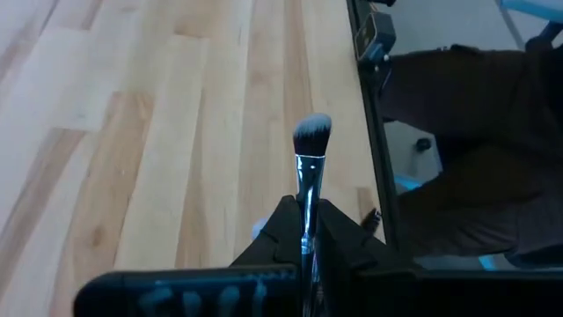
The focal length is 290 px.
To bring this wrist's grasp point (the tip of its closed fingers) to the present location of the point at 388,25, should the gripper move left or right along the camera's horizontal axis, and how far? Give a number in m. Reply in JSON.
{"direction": "right", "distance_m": 0.110}

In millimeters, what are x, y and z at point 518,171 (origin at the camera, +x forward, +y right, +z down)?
(532, 443, 19)

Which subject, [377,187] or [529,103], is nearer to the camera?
[377,187]

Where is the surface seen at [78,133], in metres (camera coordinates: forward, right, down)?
(0.259, -0.189, -0.025)

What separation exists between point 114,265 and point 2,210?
0.327ft

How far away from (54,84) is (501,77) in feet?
2.527

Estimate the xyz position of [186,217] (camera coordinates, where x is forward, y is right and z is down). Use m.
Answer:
(0.243, -0.084, 0.048)

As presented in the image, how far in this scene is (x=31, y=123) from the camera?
0.838 feet

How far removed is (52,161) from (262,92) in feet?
0.672

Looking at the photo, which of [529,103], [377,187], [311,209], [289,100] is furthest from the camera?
[529,103]

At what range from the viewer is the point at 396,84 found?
0.724 metres

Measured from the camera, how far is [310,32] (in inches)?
14.69

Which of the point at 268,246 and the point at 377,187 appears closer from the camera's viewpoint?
the point at 268,246

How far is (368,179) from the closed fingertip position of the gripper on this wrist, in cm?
19.4

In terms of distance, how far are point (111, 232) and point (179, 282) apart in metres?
0.233

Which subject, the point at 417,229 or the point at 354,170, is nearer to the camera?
the point at 354,170

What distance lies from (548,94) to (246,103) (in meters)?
0.570

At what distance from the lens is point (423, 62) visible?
27.48 inches

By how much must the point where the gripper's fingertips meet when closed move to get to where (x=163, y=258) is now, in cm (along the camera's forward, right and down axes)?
(11.6, -10.6, 5.8)

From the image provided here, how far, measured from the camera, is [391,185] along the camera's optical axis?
11.32 inches

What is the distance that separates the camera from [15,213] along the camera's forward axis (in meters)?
0.222

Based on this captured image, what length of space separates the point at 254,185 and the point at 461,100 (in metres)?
0.599

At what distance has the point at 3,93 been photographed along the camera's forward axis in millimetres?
263

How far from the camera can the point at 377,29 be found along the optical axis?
1.050 ft

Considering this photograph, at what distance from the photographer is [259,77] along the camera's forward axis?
324 millimetres

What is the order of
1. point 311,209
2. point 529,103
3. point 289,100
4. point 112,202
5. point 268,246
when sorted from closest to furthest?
point 268,246 < point 311,209 < point 112,202 < point 289,100 < point 529,103

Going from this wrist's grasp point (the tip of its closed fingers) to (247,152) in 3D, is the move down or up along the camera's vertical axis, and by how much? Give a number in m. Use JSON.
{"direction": "up", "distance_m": 0.027}
